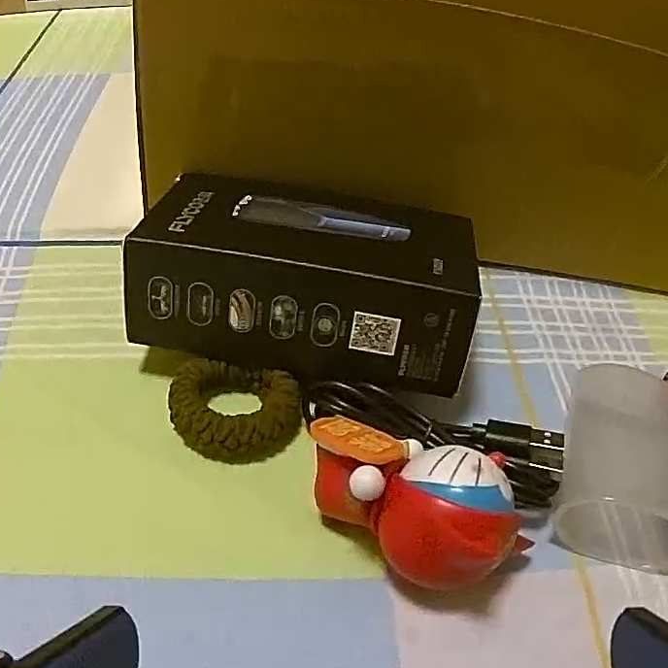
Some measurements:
[request] To tow the cardboard box at 566,87 further from the centre of the photo, which side of it should the rope be tied to, right or left?
[reply] right
[request] Of left or right, which half of the picture contains the red toy?
[reply] right
[request] In standard image coordinates, is the x value of the red toy greater than half the image width?
[reply] yes
